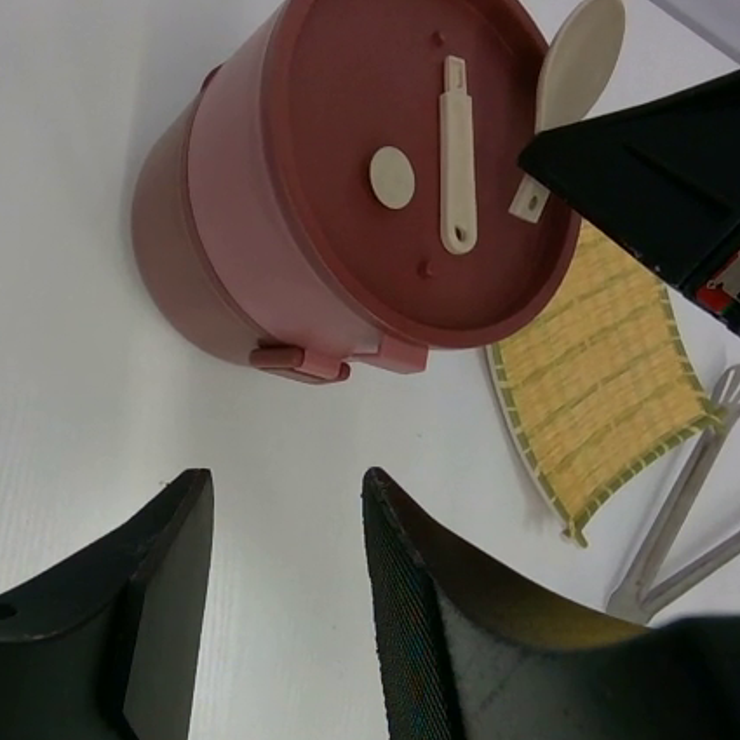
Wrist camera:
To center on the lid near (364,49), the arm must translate right.
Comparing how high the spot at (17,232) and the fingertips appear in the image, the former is higher.
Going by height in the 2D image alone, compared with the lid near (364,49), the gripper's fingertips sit lower.
